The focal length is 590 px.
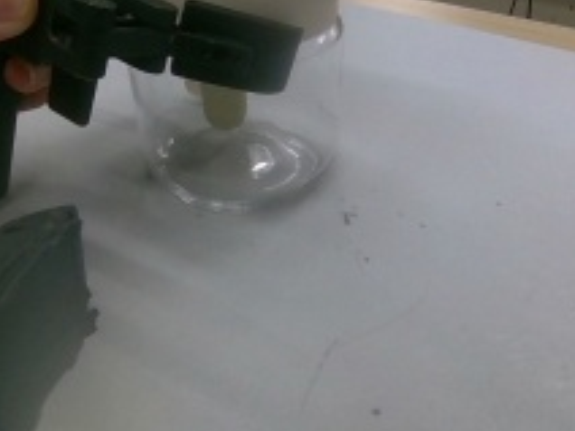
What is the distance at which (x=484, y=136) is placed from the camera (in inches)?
11.29

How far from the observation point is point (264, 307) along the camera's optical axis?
201 mm

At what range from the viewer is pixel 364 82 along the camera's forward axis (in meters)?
0.333

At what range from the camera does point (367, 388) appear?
0.176m

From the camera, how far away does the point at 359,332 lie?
19.3 centimetres

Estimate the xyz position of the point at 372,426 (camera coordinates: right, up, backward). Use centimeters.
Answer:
(2.4, -5.9, -16.6)

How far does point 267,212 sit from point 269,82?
0.228 ft

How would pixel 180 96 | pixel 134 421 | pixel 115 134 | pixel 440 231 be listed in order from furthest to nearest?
pixel 115 134 > pixel 440 231 > pixel 180 96 > pixel 134 421

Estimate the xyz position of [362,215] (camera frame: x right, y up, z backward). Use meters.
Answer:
(0.030, 0.000, -0.240)

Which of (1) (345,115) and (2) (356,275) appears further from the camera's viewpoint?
(1) (345,115)

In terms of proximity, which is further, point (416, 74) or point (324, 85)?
point (416, 74)

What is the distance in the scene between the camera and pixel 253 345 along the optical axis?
0.619ft

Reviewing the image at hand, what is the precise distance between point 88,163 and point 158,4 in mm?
126

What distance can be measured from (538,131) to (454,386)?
16.6cm

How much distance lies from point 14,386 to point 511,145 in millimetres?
257

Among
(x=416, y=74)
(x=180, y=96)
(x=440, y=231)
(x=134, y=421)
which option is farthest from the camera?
(x=416, y=74)

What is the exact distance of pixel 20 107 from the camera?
0.221 m

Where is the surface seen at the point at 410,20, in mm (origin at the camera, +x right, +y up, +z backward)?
(87, 138, -409)

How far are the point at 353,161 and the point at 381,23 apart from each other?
7.02 inches

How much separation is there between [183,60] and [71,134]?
0.140m

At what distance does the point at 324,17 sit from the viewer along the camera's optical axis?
0.669 feet

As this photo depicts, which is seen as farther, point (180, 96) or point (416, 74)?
point (416, 74)

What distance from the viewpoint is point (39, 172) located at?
265 mm
